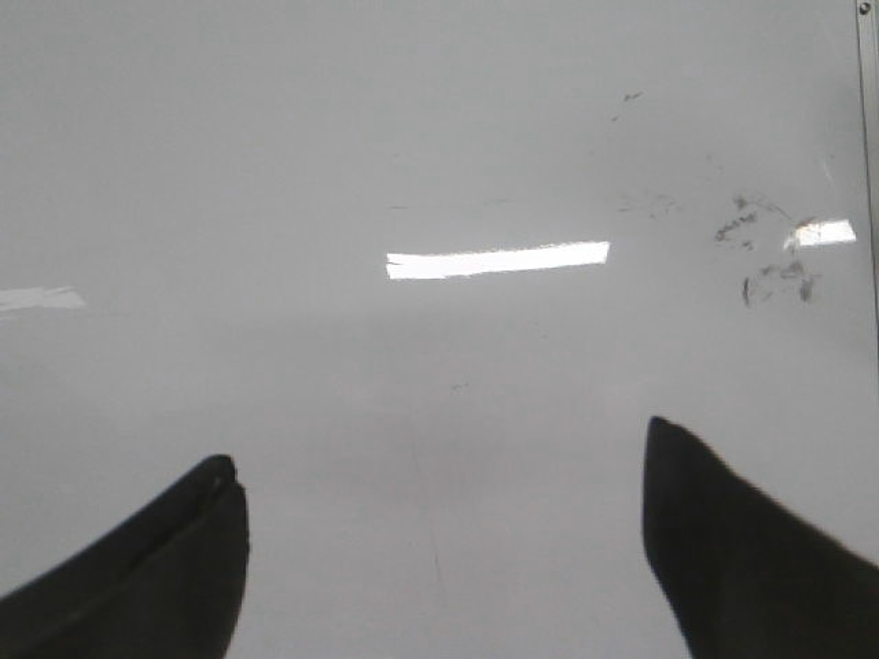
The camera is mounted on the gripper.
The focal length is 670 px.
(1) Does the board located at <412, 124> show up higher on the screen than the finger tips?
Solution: yes
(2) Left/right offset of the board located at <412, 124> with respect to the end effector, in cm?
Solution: left: 1.7 centimeters
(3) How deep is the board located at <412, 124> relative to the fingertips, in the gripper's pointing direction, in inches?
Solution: about 10.9 inches
